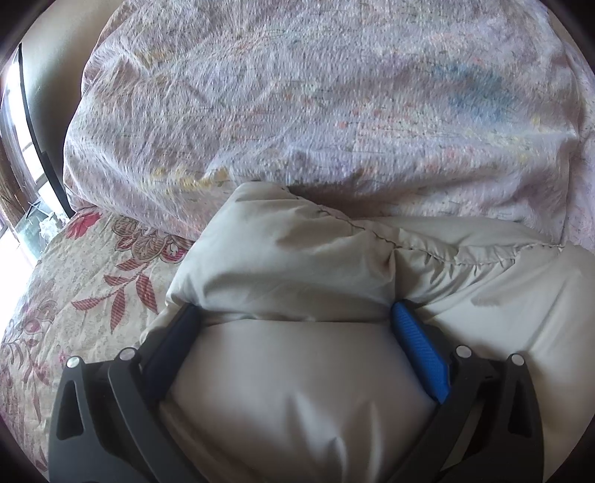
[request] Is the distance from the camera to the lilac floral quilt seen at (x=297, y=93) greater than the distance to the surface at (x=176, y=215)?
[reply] no
